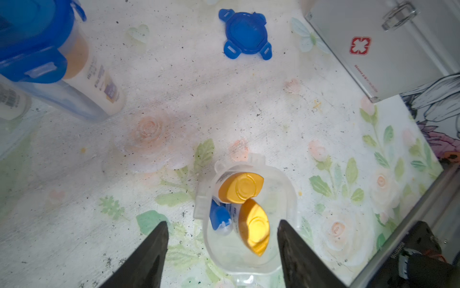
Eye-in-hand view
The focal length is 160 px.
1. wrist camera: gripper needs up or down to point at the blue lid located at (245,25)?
up
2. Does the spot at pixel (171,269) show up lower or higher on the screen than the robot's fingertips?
lower
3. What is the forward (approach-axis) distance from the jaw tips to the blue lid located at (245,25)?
~0.325 m
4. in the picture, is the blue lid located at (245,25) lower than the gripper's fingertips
no
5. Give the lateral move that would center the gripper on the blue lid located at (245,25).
0.041 m right
